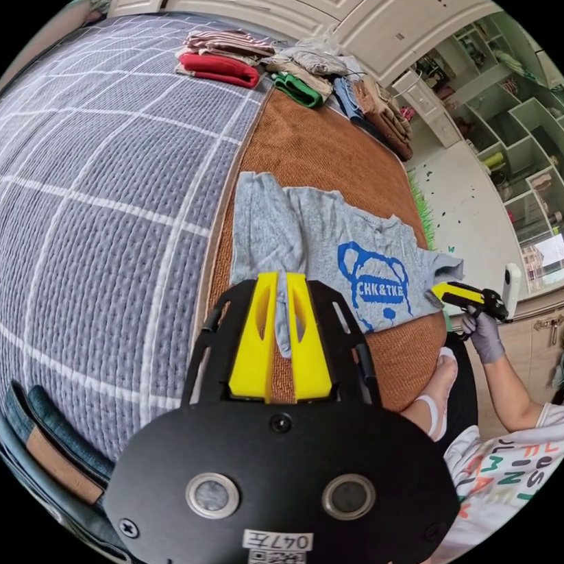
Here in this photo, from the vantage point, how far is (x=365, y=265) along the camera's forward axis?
0.570 m

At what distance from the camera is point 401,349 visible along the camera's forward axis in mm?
571

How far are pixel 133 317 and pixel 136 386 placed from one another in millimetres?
119

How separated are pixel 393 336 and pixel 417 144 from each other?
348.2 cm

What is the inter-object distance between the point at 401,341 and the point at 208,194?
738 mm

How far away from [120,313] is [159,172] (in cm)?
31.6

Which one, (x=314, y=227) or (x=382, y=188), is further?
(x=382, y=188)

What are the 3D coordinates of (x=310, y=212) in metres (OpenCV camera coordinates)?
(0.079, -0.191, 0.504)

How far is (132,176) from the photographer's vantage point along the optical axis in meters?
0.315

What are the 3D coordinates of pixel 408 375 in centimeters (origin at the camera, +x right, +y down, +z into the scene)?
(45.4, 33.9, 56.2)

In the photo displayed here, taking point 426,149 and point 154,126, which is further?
point 426,149

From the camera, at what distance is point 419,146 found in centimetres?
218.7

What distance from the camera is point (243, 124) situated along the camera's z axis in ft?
1.667

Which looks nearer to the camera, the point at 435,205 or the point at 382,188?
the point at 382,188

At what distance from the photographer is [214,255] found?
36.8 centimetres

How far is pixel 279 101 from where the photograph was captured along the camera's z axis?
2.065 ft

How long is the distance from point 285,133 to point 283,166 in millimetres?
188

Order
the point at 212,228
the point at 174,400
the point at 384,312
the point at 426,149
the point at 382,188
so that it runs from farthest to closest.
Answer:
the point at 426,149, the point at 382,188, the point at 384,312, the point at 212,228, the point at 174,400

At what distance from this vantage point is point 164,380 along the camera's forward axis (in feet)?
0.882

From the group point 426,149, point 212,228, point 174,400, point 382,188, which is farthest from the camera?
point 426,149

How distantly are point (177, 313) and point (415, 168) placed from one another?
3.702 m

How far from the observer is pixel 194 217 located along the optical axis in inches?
14.47

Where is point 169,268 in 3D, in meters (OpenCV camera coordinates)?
(-0.207, -0.024, 0.321)
